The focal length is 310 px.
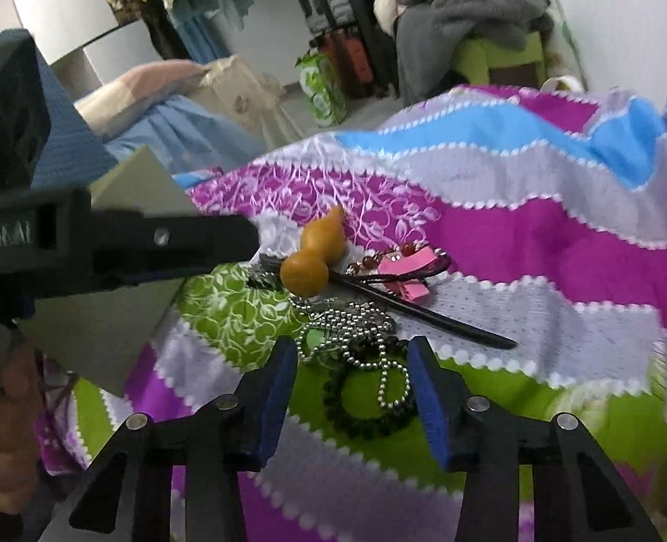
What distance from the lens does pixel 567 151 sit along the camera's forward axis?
0.560ft

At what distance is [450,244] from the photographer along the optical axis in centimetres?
17.9

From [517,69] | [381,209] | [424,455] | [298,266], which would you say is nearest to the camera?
[424,455]

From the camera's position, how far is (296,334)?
0.18 meters

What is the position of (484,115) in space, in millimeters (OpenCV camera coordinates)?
(131, -137, 224)

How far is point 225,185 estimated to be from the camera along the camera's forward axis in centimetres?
29.3

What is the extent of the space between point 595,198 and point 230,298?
0.871ft

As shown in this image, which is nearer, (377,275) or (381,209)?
(377,275)

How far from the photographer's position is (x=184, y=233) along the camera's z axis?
0.09 metres

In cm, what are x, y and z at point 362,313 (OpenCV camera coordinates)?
(1.5, 2.3, 16.4)

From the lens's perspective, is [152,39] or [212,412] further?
[152,39]

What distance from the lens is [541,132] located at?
0.18m

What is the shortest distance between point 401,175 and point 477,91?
135 millimetres

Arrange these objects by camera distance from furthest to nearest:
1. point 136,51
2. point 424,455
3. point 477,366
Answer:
point 136,51, point 477,366, point 424,455

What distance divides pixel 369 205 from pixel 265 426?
0.18m

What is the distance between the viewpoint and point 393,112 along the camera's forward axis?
1.29 m

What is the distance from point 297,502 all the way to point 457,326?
0.11m

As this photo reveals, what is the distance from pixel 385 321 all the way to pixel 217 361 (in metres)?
0.11

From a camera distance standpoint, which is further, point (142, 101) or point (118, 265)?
point (142, 101)

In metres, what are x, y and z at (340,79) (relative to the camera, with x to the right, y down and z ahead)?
(0.027, -1.000, 1.406)

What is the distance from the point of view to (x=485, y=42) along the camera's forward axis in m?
0.40

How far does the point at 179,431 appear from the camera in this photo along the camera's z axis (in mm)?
67
